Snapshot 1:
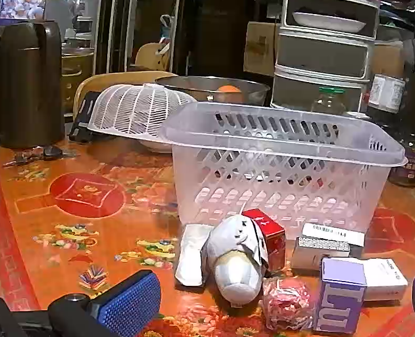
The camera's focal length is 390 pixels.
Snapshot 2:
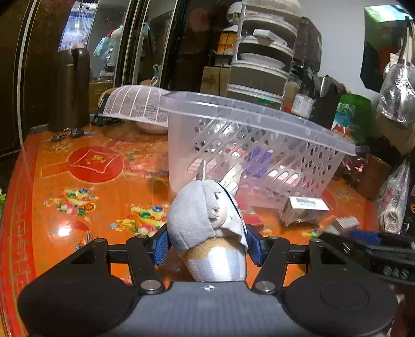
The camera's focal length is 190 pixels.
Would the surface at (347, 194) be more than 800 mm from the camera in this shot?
Nope
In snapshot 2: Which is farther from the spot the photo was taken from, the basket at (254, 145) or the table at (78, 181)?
The table
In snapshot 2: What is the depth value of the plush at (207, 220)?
Approximately 110 mm
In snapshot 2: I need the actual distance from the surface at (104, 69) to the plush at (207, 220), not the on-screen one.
Approximately 2131 mm
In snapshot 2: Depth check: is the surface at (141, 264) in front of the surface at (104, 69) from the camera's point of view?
Yep
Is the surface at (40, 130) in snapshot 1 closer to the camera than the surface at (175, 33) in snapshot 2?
Yep
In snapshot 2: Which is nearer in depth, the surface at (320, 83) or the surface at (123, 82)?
The surface at (320, 83)
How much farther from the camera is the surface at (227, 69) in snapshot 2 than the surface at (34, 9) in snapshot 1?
168 mm
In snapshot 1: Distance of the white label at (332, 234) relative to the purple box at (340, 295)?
Approximately 122 mm
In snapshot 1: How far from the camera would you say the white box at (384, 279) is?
Approximately 340 mm
